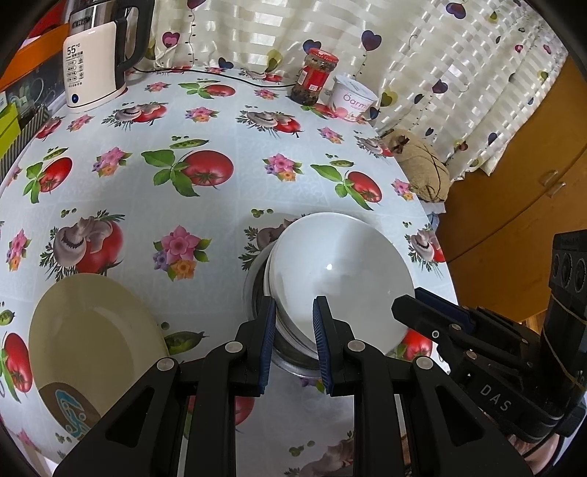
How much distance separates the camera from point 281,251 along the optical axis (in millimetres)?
143

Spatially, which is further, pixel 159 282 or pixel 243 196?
pixel 243 196

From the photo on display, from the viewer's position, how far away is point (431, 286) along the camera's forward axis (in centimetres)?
30.0

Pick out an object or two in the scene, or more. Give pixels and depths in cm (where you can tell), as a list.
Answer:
- worktop (221,204): 24.1 cm
- steel bowl (290,361)

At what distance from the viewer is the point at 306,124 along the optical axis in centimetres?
39.1

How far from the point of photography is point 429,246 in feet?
1.123

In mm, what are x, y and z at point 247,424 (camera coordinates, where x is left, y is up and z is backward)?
(39, -153, -147)

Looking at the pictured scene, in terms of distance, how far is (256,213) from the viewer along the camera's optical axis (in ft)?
0.825

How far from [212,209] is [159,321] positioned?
0.130 metres

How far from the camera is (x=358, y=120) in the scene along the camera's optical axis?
1.615 ft

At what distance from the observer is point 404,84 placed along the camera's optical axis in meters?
0.492

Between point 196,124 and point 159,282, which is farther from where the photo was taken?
point 196,124

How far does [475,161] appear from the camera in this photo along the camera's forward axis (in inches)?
25.47

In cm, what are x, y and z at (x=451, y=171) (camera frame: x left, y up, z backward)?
(-68.6, 32.1, -75.2)

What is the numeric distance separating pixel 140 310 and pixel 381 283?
0.191 metres

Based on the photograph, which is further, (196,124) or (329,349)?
(196,124)

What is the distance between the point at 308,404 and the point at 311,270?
129mm

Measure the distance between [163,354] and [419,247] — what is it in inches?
14.63
